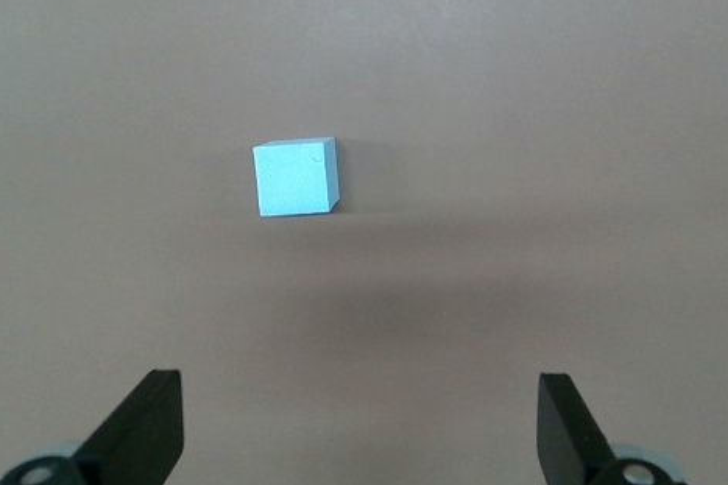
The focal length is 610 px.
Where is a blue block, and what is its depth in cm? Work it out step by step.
Location: (293, 169)
Edges: (293, 141), (299, 214)
Span in the image = √((299 − 293)² + (214 − 141)²) = 73 px
Real span ≈ 6.4 cm
Distance from the camera = focal length × real span ÷ span in the image = 610 × 6.4 ÷ 73 = 53.5 cm
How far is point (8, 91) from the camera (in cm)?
57.7
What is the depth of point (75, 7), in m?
0.562
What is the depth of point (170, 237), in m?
0.591
